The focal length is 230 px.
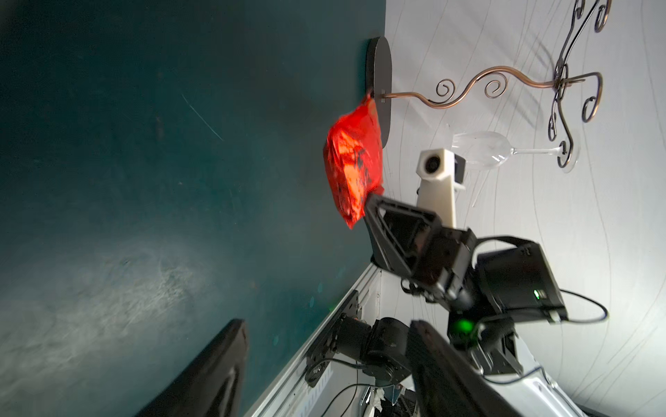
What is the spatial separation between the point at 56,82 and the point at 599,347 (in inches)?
37.32

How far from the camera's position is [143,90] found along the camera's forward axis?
0.154 metres

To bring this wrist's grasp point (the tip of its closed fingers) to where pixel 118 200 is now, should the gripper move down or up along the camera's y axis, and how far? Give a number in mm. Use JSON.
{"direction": "up", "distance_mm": 51}

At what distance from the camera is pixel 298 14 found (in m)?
0.279

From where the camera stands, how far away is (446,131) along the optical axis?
568mm

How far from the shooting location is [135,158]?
0.509 feet

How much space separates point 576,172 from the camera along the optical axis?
19.05 inches

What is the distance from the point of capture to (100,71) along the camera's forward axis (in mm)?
136

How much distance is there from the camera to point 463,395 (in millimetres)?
63

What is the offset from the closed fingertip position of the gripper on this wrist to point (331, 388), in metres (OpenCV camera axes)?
(0.003, 0.306, 0.381)

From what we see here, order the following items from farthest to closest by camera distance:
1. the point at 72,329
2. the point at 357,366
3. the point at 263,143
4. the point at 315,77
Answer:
the point at 357,366
the point at 315,77
the point at 263,143
the point at 72,329

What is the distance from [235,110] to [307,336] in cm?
32.5

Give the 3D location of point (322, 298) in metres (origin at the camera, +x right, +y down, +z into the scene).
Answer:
(-0.012, 0.156, 0.405)

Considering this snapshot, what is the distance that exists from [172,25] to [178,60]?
2.1 cm

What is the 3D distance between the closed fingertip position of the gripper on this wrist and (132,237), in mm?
151

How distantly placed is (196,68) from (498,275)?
333 mm

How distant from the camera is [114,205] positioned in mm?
148

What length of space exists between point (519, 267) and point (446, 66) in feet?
1.564

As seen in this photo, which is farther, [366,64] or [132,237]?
[366,64]

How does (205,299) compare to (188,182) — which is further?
(205,299)

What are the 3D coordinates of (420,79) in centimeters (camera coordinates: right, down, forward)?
(22.1, -28.1, 56.9)

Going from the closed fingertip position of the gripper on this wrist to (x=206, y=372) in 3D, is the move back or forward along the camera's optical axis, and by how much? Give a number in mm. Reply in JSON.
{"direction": "back", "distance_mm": 28}

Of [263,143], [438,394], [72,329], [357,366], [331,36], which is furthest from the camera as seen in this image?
[357,366]

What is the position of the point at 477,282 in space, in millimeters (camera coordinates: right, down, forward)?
(161, 82, 254)

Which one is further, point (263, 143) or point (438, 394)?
point (263, 143)

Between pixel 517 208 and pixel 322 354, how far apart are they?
0.521 meters

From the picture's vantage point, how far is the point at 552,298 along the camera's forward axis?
223mm
